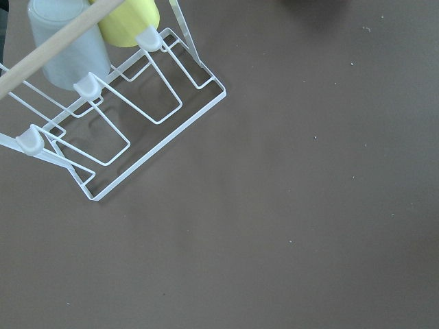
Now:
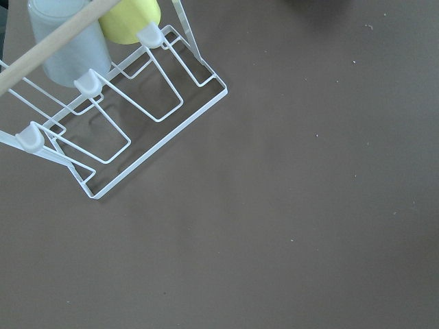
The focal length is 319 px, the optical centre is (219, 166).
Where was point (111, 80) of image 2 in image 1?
[110, 83]
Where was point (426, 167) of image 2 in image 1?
[424, 168]
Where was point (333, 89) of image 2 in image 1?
[331, 91]
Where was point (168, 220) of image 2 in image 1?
[167, 221]
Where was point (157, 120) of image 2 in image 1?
[156, 122]
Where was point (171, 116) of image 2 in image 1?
[170, 118]
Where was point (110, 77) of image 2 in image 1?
[109, 79]
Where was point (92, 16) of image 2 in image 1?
[92, 19]
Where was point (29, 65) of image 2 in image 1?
[29, 68]
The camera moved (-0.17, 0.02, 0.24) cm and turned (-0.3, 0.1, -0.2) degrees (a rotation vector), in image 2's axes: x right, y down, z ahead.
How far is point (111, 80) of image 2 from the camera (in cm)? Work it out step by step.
Match in image 1: (110, 83)
Lens distortion: small
Corrected for the turn = (110, 83) rotated by (0.3, -0.1, 0.2) degrees = (110, 81)
Parallax in x = 110 - 111 = -1 px, too small to triangulate
Depth ~ 45.0 cm
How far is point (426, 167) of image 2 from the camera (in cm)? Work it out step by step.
Match in image 1: (424, 168)
Lens distortion: small
Corrected for the turn = (424, 168) rotated by (0.3, -0.1, 0.2) degrees = (423, 167)
Parallax in x = 423 - 426 = -3 px, too small to triangulate
Depth ~ 37.3 cm
